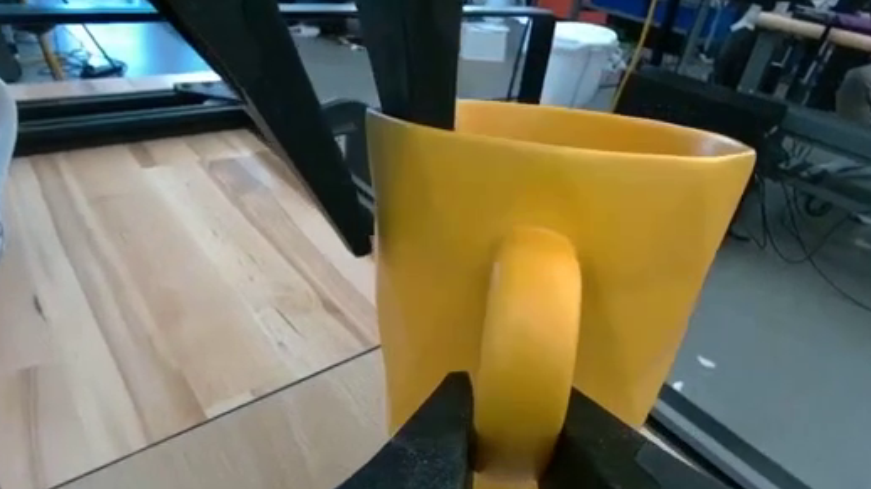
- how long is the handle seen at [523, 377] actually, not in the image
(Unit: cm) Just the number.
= 4.1
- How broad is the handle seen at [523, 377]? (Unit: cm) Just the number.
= 1.4
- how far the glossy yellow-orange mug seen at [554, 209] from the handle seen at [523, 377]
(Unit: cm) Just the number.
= 3.1
